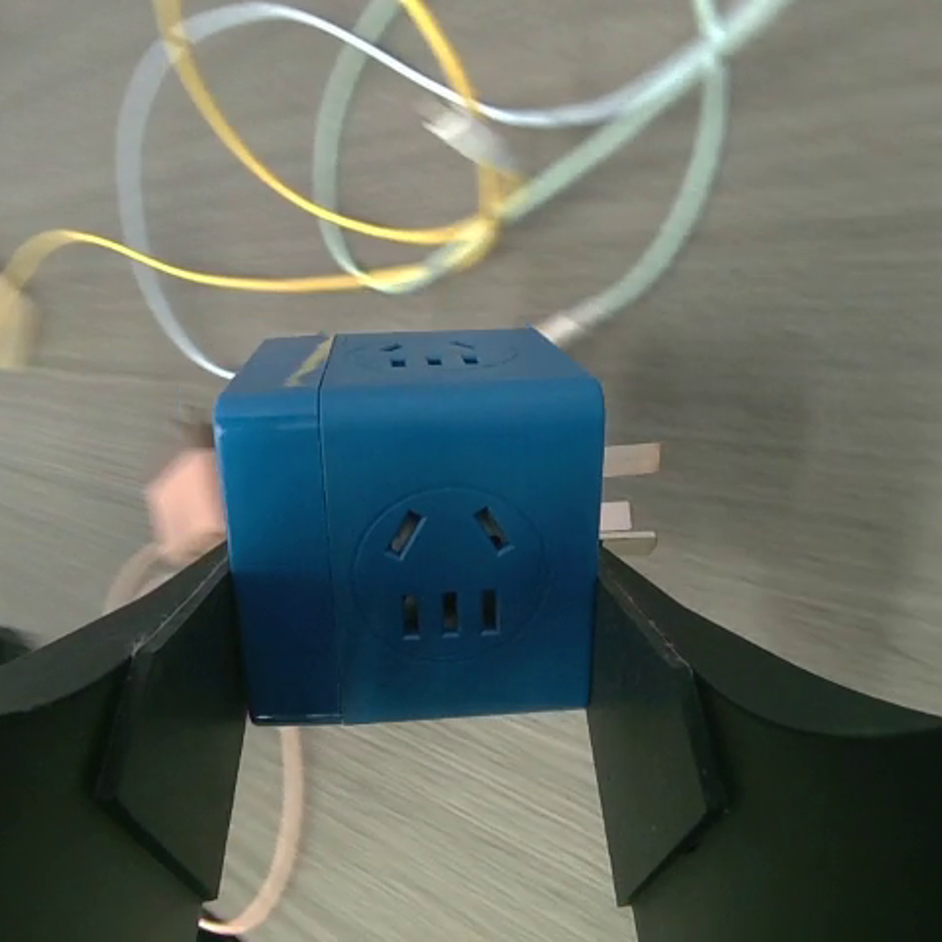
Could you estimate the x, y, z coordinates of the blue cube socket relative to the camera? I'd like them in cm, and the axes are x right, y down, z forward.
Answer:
-0.3, 0.1, 11.4
